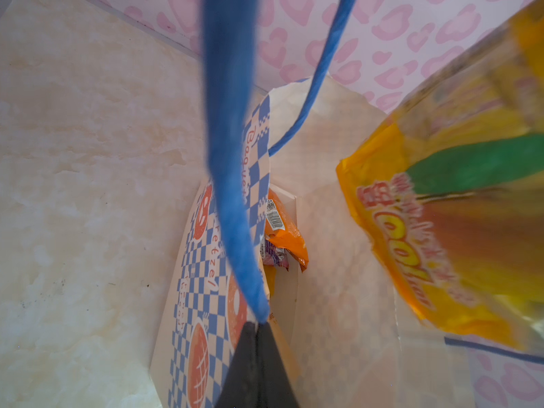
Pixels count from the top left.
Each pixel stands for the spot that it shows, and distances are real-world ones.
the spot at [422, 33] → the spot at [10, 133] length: 690 mm
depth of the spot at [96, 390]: 252 mm
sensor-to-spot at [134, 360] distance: 279 mm
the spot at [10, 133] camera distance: 267 mm
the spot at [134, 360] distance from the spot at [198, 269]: 211 mm
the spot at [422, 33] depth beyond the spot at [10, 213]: 213 mm
